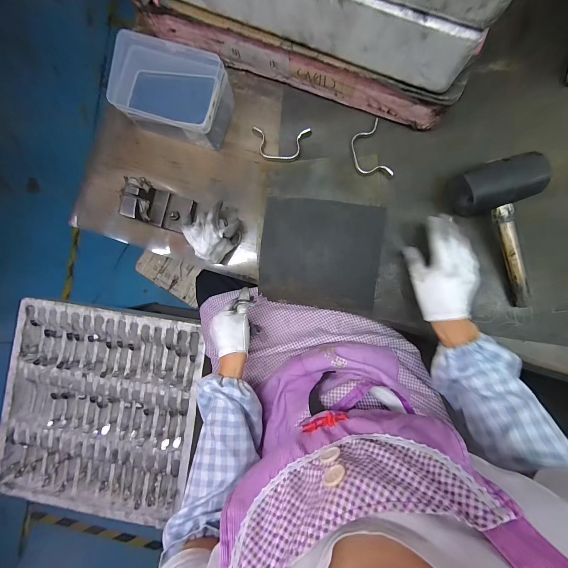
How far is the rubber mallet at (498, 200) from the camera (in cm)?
42.6
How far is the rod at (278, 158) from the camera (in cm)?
48.3
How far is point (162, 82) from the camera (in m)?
0.421
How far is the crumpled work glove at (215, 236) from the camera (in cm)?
46.1
